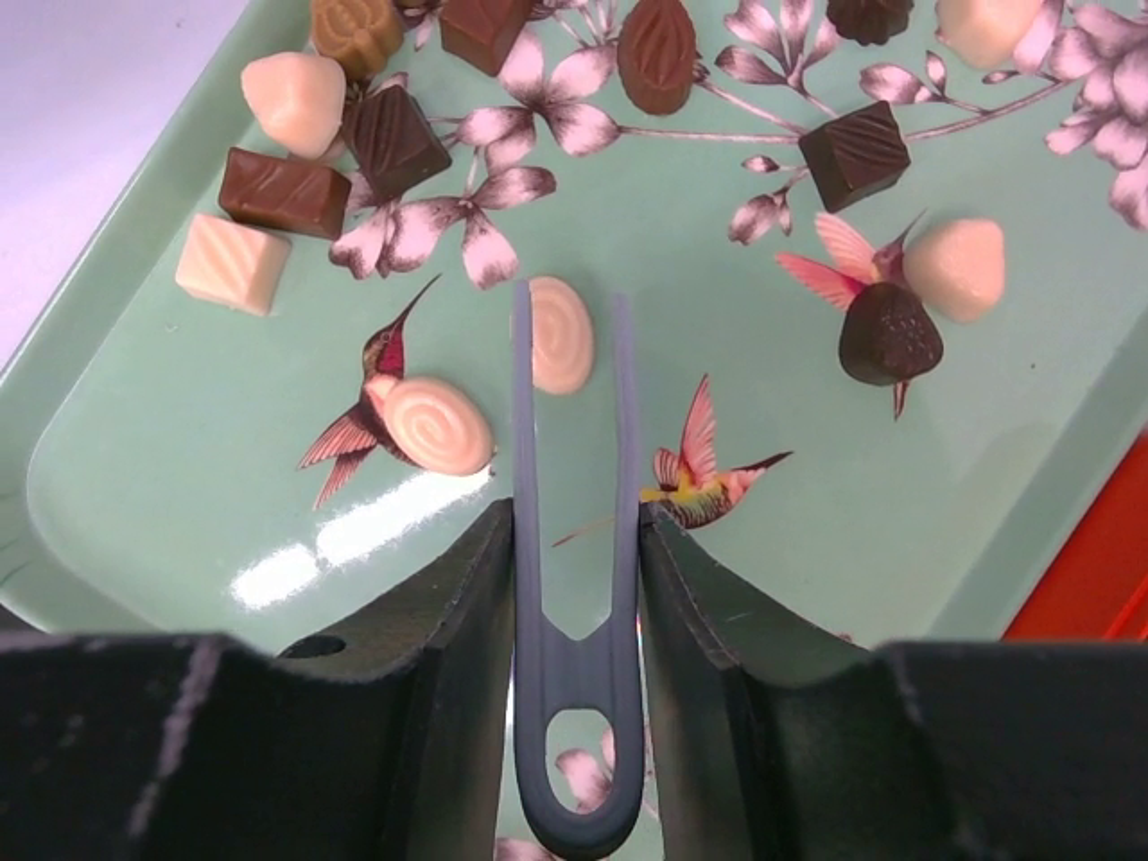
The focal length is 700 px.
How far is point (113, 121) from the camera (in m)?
0.227
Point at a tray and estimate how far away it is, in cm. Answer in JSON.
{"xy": [162, 411], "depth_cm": 22.7}
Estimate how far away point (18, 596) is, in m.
0.214
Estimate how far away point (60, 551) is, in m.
0.227
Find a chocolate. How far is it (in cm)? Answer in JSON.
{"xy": [858, 153], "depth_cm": 21.6}
